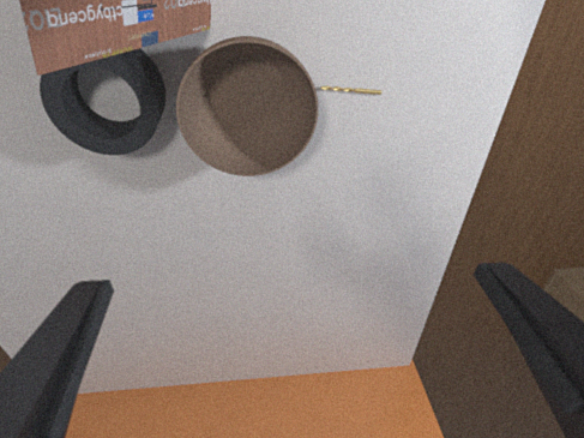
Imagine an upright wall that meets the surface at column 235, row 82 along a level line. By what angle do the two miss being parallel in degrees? 90
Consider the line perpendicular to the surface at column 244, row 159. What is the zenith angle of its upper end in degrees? 74
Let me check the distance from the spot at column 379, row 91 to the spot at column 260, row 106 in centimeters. 14.1
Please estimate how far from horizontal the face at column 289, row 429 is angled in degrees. 90
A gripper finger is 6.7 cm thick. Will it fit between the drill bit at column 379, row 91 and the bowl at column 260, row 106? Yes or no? No.
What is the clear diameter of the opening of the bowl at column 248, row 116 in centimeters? 13.9
